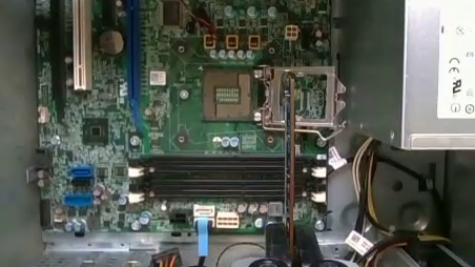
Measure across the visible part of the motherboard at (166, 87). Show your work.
Physical size ≈ 24.7 cm
Endpoints: (39, 86), (341, 89)
Size in pixels = sqrt((341 - 39)^2 + (89 - 86)^2) = 302 px
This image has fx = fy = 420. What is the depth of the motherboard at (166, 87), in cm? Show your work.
Depth = focal length * physical size / size in pixels = 420 * 24.7 / 302 = 34.4 cm
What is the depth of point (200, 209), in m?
0.348
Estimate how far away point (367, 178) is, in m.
0.354
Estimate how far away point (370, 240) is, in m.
0.369
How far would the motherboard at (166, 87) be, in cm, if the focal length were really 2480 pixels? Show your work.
Depth = focal length * physical size / size in pixels = 2480 * 24.7 / 302 = 202.8 cm
